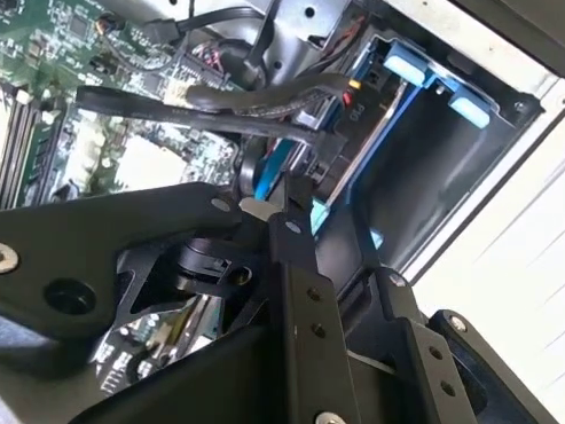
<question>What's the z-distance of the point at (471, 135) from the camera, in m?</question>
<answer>0.22 m</answer>
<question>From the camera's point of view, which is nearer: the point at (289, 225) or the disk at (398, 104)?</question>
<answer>the point at (289, 225)</answer>
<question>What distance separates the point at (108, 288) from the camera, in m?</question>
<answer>0.07 m</answer>
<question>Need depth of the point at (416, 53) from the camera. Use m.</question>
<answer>0.17 m</answer>
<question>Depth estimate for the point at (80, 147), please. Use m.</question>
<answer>0.36 m</answer>
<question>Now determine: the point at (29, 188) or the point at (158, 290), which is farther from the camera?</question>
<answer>the point at (29, 188)</answer>
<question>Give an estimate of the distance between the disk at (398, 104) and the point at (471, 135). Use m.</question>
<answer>0.05 m</answer>
